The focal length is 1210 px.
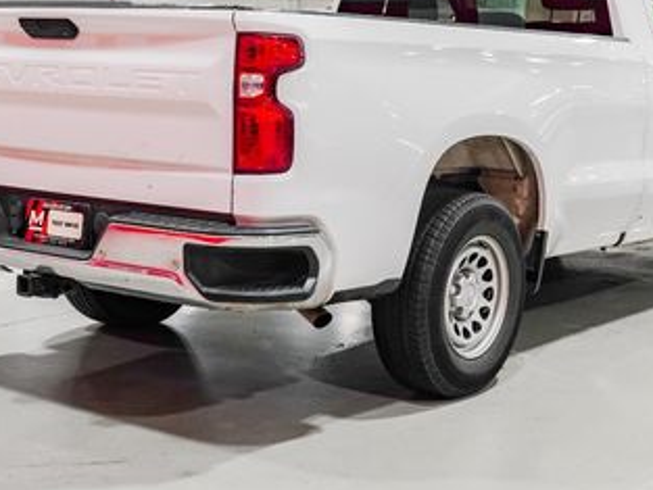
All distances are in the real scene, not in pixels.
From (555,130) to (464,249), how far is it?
720 millimetres

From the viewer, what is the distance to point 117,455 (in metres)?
3.90

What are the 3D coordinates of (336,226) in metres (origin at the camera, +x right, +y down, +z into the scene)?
(0.03, -0.06, 3.85)

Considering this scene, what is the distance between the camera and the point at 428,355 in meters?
4.32

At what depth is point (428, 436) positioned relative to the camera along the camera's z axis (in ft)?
13.5

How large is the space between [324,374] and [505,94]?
4.34 ft

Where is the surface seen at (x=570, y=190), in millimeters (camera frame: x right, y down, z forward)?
(992, -220, 4913)

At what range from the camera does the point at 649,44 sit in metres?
5.41

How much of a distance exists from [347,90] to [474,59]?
70 centimetres

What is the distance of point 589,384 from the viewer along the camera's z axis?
4747mm

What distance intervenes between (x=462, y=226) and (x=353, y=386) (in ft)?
2.63

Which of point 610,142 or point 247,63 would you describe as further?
point 610,142

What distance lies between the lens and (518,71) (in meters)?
4.51

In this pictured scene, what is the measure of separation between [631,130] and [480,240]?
115 cm

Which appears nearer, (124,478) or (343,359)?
(124,478)

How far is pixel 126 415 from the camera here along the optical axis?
4303 mm

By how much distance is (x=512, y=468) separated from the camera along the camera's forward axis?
3.81 metres

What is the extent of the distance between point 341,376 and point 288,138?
4.76 ft

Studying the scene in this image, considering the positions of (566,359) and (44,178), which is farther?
(566,359)

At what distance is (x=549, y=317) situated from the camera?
19.3ft

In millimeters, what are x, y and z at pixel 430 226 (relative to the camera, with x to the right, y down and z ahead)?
(369, -67, 4297)
